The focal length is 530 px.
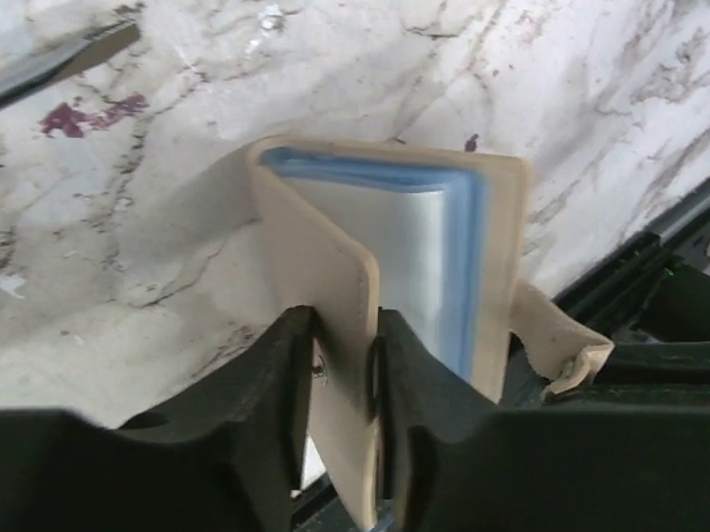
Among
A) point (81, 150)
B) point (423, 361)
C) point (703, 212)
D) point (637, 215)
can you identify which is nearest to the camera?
point (423, 361)

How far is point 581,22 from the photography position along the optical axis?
22.5 cm

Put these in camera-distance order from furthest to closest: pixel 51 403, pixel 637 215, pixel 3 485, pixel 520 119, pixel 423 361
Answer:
pixel 637 215
pixel 520 119
pixel 51 403
pixel 423 361
pixel 3 485

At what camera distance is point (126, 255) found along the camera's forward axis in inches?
6.16

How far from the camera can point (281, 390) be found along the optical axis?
0.307 ft

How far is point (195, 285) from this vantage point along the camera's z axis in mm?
175

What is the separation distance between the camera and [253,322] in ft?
0.648

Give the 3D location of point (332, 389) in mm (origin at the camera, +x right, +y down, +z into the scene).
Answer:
(-6, 35, 152)

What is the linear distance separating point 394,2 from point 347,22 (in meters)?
0.019

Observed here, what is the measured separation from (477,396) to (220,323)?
0.123m

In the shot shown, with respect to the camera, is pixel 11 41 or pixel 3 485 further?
pixel 11 41

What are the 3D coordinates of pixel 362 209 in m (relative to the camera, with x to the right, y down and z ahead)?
(0.002, -0.016, 0.149)

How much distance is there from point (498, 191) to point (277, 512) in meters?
0.105

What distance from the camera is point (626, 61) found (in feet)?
0.850

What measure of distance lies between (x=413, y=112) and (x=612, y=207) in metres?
0.191

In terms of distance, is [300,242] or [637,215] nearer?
[300,242]

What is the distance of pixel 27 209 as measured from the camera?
0.135 m

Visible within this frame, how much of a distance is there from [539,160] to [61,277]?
0.210 m

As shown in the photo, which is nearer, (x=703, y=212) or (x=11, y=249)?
(x=11, y=249)

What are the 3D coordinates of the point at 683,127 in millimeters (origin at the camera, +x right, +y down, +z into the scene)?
(213, -90, 333)

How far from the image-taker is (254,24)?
14.6cm

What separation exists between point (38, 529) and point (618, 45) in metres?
0.289

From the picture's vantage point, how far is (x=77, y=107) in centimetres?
13.1
